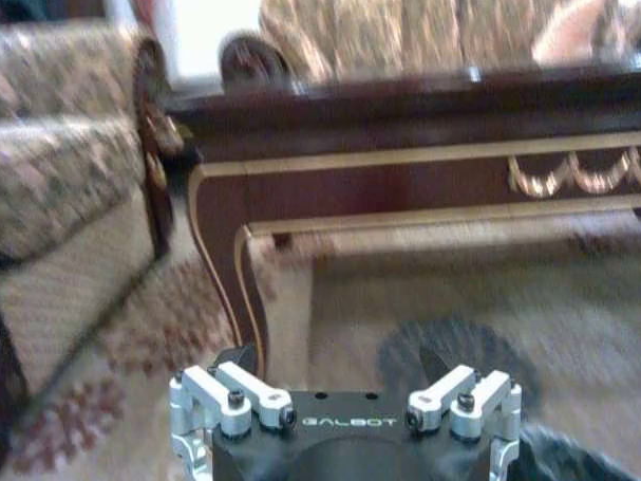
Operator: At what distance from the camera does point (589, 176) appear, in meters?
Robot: roughly 0.628 meters
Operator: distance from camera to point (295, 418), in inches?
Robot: roughly 4.8 inches
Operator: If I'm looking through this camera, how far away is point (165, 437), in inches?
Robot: roughly 27.9 inches
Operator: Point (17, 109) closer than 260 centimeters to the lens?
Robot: yep
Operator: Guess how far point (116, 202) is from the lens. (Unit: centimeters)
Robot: roughly 103.6 centimeters
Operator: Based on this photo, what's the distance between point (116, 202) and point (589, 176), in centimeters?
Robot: roughly 118.8 centimeters
